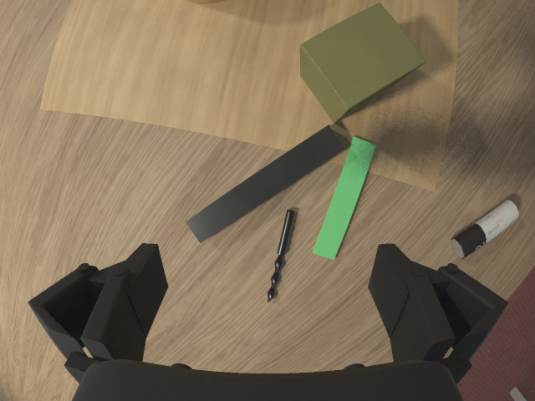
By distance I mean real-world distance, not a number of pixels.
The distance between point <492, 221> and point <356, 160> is 13 cm.
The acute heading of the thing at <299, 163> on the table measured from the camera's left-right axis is 34°.
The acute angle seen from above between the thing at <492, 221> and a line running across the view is 29°.
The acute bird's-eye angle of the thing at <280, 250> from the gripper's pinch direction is 78°.
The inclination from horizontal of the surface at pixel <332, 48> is 0°.
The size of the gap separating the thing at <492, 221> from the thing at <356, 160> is 9 cm.
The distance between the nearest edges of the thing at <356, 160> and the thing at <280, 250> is 2 cm.
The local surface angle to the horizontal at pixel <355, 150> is 0°.
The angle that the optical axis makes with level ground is 78°.
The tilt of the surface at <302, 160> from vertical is 90°.
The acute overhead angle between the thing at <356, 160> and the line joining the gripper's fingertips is 73°.
